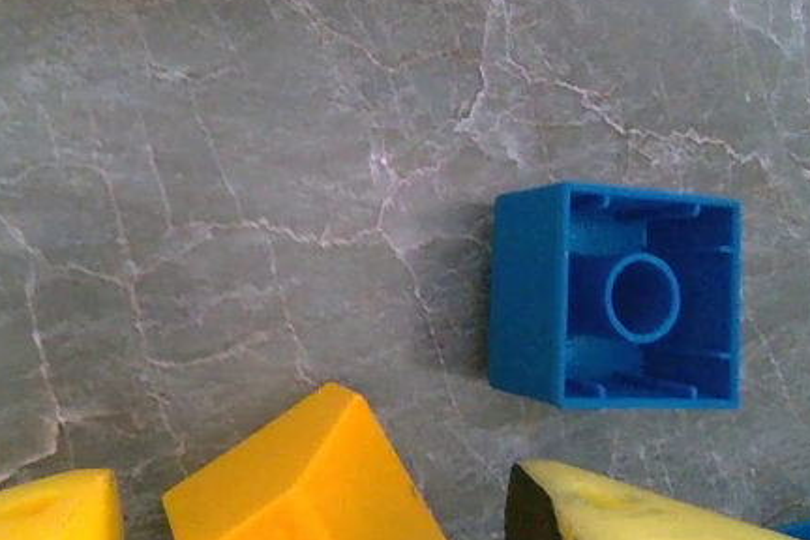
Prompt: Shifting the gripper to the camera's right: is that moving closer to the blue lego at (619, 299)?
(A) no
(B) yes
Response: B

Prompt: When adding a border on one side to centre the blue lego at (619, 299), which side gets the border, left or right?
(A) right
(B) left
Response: A

